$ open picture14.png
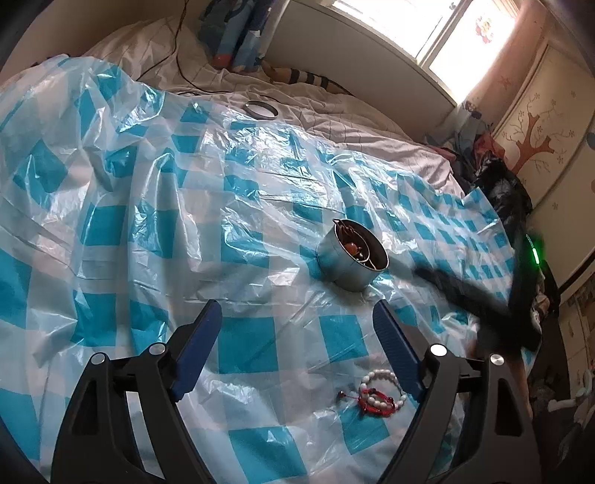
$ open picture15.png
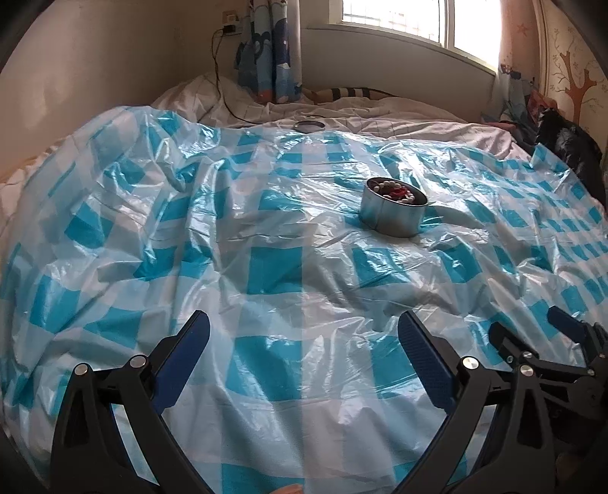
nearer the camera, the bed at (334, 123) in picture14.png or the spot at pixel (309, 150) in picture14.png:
the spot at pixel (309, 150) in picture14.png
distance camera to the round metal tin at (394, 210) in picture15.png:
287 mm
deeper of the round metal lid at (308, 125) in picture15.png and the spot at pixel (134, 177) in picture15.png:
the round metal lid at (308, 125) in picture15.png
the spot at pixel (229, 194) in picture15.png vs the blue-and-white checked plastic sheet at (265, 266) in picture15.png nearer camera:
the blue-and-white checked plastic sheet at (265, 266) in picture15.png
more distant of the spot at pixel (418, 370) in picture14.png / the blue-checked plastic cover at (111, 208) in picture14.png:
the blue-checked plastic cover at (111, 208) in picture14.png
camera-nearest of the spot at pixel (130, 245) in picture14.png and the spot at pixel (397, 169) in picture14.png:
the spot at pixel (130, 245) in picture14.png
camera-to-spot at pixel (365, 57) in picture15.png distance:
810 mm
